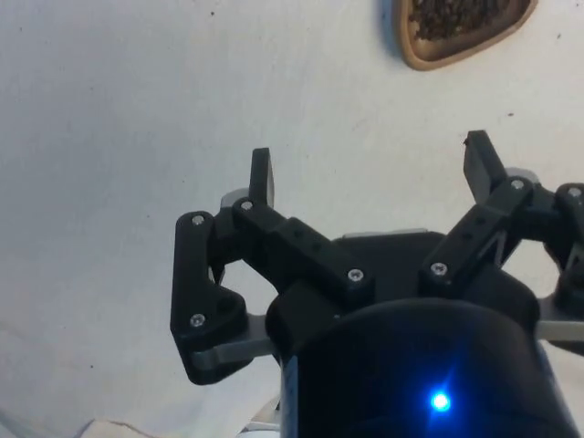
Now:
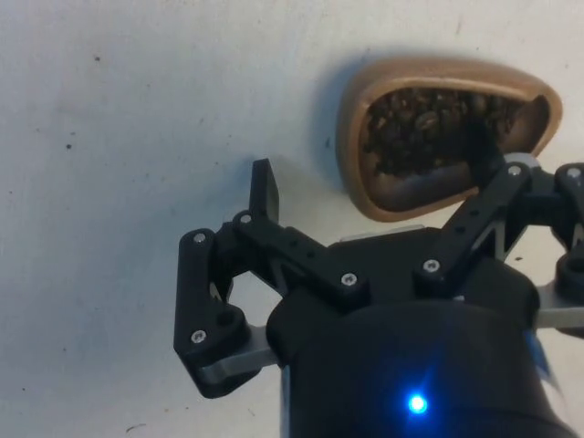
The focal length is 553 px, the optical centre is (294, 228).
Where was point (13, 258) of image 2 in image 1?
[160, 104]
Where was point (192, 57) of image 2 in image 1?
out of view
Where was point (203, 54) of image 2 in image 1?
out of view
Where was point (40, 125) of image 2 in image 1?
out of view
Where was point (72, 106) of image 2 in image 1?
out of view
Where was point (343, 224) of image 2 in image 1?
[390, 82]
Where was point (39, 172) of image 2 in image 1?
[189, 35]
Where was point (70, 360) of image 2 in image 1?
[186, 193]
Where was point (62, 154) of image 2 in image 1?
[206, 22]
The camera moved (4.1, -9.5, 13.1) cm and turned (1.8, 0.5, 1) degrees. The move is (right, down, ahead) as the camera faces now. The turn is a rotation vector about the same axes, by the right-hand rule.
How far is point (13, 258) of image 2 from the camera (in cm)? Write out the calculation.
In image 1: (160, 104)
Lens distortion: small
With the camera's turn undone = (160, 104) rotated by (-1.8, -0.5, -1) degrees = (154, 124)
Shift in x = 154 − 13 = 141 px
Pixels from centre = 154 − 294 = -140 px
Depth = (focal length × move right − pixels from centre × move ahead) / shift = (553 × 4.1 − (-140) × 13.1) / 141 = (2267.3 − (-1834)) / 141 = 4101.3 / 141 = 29.1 cm
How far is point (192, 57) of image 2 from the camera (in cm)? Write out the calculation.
In image 1: out of view, so can't triangulate
Depth ≈ 23.3 cm
